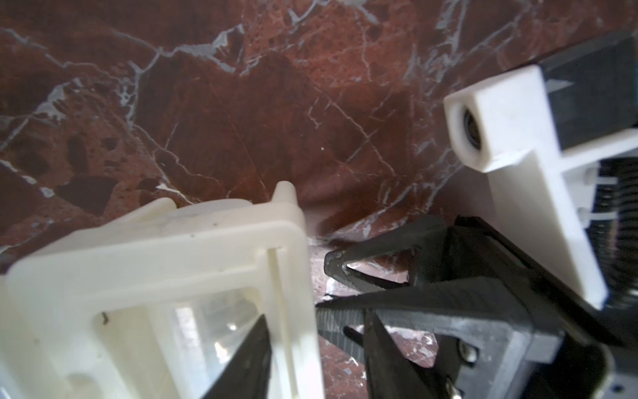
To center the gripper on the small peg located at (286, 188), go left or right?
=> Left
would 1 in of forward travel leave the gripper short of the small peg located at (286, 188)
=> Yes
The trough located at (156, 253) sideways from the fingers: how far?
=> Left by 2.0 in
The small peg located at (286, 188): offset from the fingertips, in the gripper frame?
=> Left by 0.8 in, up by 1.1 in, forward by 2.7 in
